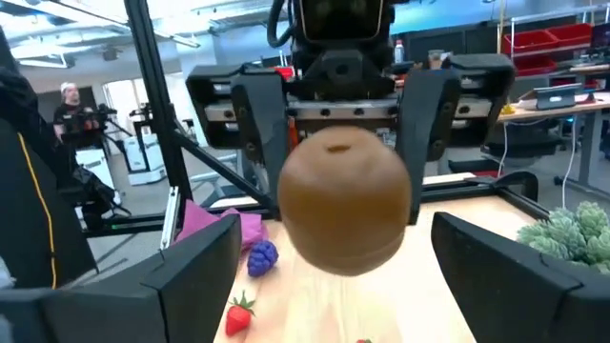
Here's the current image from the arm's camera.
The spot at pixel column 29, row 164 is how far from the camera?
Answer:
Around 202.9 cm.
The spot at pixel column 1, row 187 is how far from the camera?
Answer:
Around 189.5 cm.
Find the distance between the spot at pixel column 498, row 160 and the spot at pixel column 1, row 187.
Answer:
Around 367.7 cm.
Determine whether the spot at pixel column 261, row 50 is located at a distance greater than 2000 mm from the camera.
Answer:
Yes.
